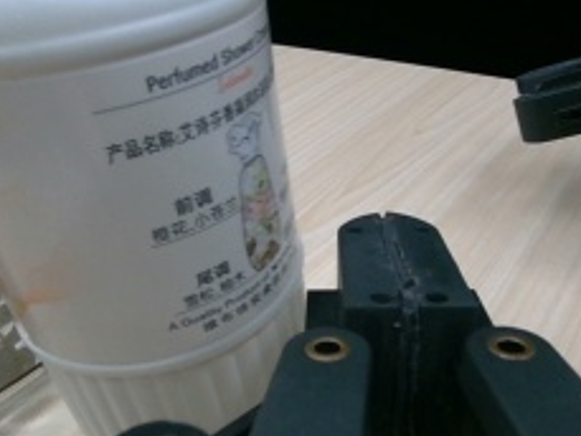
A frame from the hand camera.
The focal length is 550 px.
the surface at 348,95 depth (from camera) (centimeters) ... 50.3
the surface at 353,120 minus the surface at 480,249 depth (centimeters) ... 15.1
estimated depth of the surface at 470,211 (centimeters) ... 33.8
